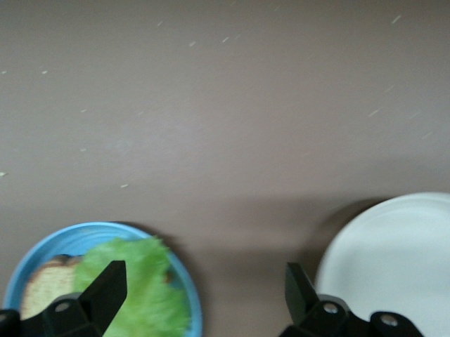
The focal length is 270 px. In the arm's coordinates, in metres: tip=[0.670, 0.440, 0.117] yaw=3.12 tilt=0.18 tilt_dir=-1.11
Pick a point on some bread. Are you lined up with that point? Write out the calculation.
Bread: at (50, 282)
Spot straight below the gripper: (225, 231)
Error right in the image ~ -0.174 m
Error up in the image ~ -0.048 m
Image right, in the arm's axes = (cos(yaw), sin(yaw)) = (cos(3.12), sin(3.12)) = (-1.000, 0.022)
Image up, in the arm's axes = (-sin(yaw), cos(yaw)) = (-0.022, -1.000)
Move = error right * image right + error up * image up = -0.174 * (-1.000, 0.022) + (-0.048) * (-0.022, -1.000) = (0.175, 0.044) m
Target = tip + move = (0.670, 0.440) + (0.175, 0.044) = (0.845, 0.484) m
Distance to move = sqrt(0.175**2 + 0.044**2) = 0.180 m
Lined up (within 0.02 m)? 0.180 >= 0.02, so no
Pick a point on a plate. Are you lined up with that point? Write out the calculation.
Plate: at (387, 262)
Spot straight below the gripper: (225, 231)
Error right in the image ~ 0.159 m
Error up in the image ~ -0.030 m
Image right, in the arm's axes = (cos(yaw), sin(yaw)) = (cos(3.12), sin(3.12)) = (-1.000, 0.022)
Image up, in the arm's axes = (-sin(yaw), cos(yaw)) = (-0.022, -1.000)
Move = error right * image right + error up * image up = 0.159 * (-1.000, 0.022) + (-0.030) * (-0.022, -1.000) = (-0.158, 0.033) m
Target = tip + move = (0.670, 0.440) + (-0.158, 0.033) = (0.512, 0.473) m
Distance to move = sqrt((-0.158)**2 + 0.033**2) = 0.161 m
Lined up (within 0.02 m)? 0.161 >= 0.02, so no
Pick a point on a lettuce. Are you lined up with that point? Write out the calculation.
Lettuce: at (153, 310)
Spot straight below the gripper: (225, 231)
Error right in the image ~ -0.067 m
Error up in the image ~ -0.069 m
Image right, in the arm's axes = (cos(yaw), sin(yaw)) = (cos(3.12), sin(3.12)) = (-1.000, 0.022)
Image up, in the arm's axes = (-sin(yaw), cos(yaw)) = (-0.022, -1.000)
Move = error right * image right + error up * image up = -0.067 * (-1.000, 0.022) + (-0.069) * (-0.022, -1.000) = (0.069, 0.068) m
Target = tip + move = (0.670, 0.440) + (0.069, 0.068) = (0.739, 0.508) m
Distance to move = sqrt(0.069**2 + 0.068**2) = 0.097 m
Lined up (within 0.02 m)? 0.097 >= 0.02, so no
